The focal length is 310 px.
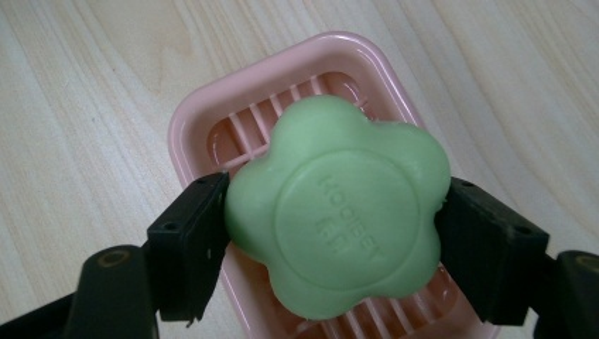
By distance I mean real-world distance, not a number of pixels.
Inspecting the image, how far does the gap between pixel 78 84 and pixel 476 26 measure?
7.53 inches

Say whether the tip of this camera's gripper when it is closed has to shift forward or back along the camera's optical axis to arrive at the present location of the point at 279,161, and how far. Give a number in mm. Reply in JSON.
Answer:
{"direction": "back", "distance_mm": 41}

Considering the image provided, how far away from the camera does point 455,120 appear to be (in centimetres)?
14.0

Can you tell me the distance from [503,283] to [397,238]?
0.079ft

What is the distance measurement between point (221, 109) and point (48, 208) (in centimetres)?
9.9

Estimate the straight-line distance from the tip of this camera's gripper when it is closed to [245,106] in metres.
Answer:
0.041

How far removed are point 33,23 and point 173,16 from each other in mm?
69

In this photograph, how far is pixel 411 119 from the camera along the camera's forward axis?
0.113 metres

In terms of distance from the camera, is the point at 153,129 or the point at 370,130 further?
the point at 153,129

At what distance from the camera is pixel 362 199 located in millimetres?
68

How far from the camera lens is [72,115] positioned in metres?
0.143

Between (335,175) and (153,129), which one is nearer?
(335,175)

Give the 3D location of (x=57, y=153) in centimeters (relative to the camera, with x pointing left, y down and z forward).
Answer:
(11.3, -0.7, 14.2)

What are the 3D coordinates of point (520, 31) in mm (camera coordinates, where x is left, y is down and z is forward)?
(-105, -65, 144)

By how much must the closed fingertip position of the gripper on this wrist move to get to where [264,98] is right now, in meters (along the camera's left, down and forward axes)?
(0.022, -0.033, 0.002)

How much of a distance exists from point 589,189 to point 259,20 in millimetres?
170

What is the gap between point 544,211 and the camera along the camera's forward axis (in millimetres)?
136

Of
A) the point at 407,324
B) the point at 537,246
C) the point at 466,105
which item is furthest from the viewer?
the point at 466,105

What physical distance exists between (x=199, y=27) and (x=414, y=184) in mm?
127

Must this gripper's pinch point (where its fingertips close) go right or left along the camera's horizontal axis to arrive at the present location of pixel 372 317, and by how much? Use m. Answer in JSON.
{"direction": "right", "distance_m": 0.020}

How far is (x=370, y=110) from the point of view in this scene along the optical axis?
0.413ft

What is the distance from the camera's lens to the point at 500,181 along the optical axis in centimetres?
13.8

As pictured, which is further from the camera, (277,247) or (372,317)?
(372,317)

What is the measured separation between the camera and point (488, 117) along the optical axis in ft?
0.460

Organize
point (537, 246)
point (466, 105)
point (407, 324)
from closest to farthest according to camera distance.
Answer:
point (537, 246) → point (407, 324) → point (466, 105)

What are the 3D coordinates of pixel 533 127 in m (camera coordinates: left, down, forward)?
(-0.107, -0.019, 0.140)

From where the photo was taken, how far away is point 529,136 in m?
0.139
